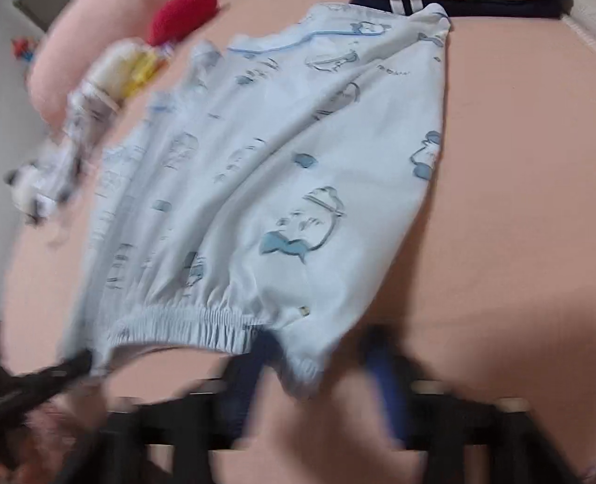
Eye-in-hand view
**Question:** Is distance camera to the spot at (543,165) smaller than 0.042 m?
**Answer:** No

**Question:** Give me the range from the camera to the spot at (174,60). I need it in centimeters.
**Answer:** Around 42.2 cm

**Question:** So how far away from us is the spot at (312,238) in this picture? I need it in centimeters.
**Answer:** Around 11.6 cm

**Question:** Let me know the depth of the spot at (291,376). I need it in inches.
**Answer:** Around 4.1 in

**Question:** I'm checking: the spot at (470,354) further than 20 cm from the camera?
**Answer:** No

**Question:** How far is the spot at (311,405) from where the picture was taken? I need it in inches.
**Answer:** Around 4.1 in

